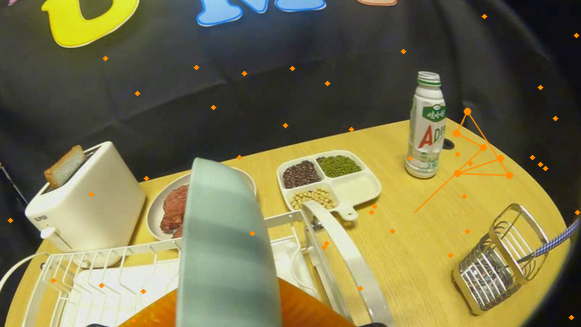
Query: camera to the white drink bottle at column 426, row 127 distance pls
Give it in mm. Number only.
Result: 317
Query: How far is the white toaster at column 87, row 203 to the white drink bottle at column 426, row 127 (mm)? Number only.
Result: 501
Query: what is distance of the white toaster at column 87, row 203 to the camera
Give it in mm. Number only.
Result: 229
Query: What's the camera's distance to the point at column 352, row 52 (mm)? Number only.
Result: 593
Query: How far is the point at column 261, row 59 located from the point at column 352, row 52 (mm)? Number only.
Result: 265
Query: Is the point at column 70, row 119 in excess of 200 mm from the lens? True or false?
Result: true
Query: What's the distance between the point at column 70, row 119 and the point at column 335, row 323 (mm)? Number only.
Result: 719
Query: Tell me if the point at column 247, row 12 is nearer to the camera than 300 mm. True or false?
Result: false
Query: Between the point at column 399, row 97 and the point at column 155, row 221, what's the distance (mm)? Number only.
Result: 770
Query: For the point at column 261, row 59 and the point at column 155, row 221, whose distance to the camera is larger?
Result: point at column 261, row 59
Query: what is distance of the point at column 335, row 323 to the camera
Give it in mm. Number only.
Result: 79
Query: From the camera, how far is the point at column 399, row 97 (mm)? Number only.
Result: 695
